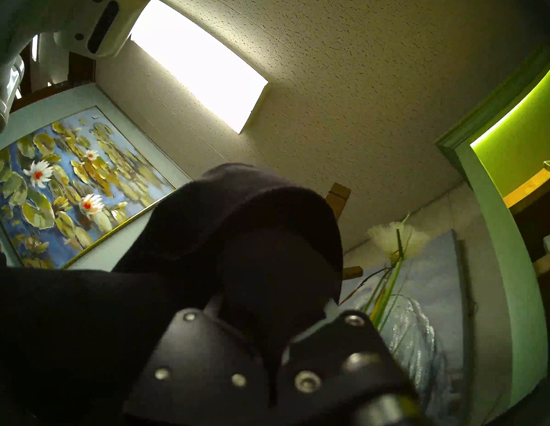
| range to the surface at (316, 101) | 119.4 centimetres |
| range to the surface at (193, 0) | 111.2 centimetres |
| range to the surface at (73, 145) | 153.5 centimetres |
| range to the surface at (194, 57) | 132.6 centimetres |
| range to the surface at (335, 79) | 108.9 centimetres |
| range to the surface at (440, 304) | 60.4 centimetres |
